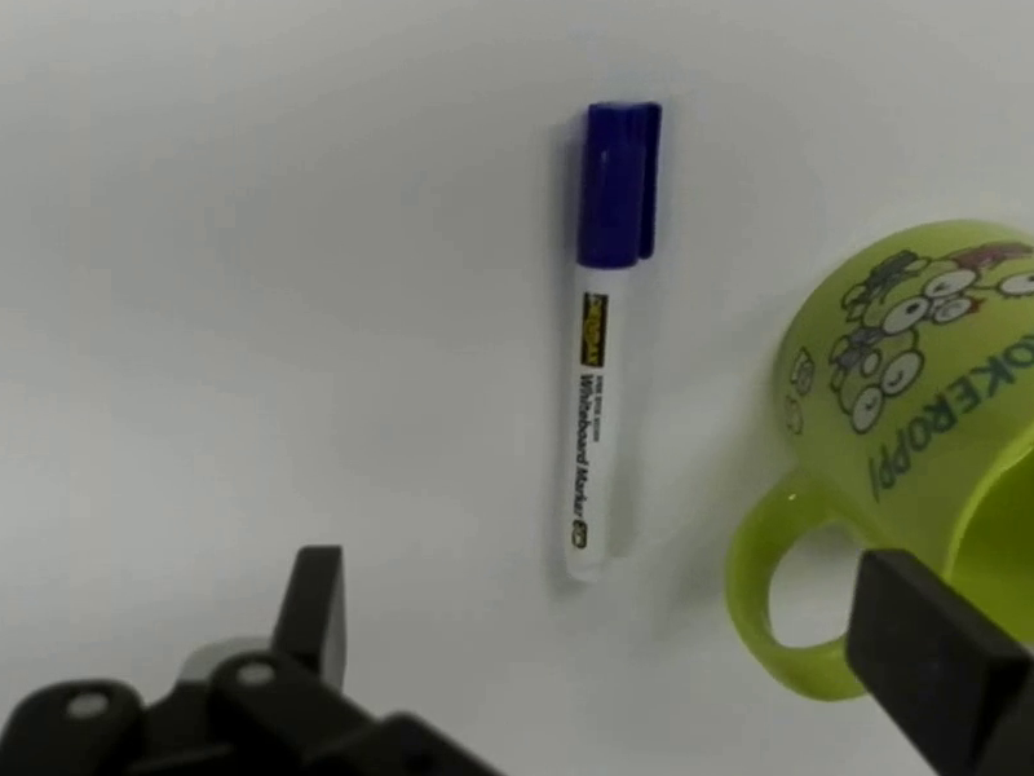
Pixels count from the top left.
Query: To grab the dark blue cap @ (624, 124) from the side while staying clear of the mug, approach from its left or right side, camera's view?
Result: left
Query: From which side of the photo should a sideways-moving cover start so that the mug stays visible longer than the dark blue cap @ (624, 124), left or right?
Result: left
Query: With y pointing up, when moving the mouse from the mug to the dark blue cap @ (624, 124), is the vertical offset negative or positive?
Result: positive
